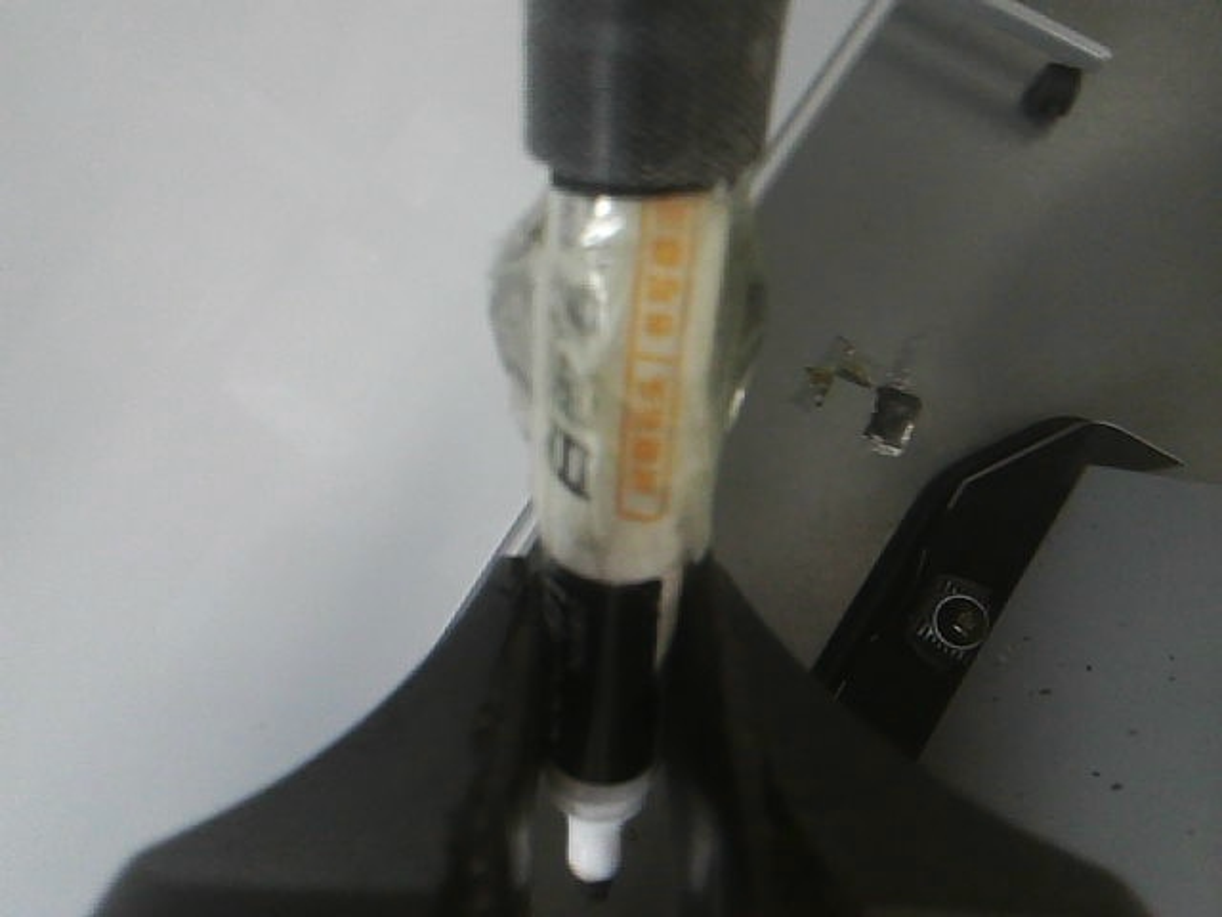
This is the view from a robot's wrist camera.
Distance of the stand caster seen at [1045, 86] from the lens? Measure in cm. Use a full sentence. The z-distance from the camera to the stand caster seen at [1045, 86] is 106.6 cm.
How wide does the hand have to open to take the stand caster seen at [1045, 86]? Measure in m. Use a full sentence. To grasp the stand caster seen at [1045, 86], the gripper must open about 0.054 m.
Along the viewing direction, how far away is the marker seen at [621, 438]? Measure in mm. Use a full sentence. The estimated depth of the marker seen at [621, 438] from the camera is 91 mm.
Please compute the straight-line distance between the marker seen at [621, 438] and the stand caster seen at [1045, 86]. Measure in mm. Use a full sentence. As the crow flies, the marker seen at [621, 438] to the stand caster seen at [1045, 86] is 1153 mm.
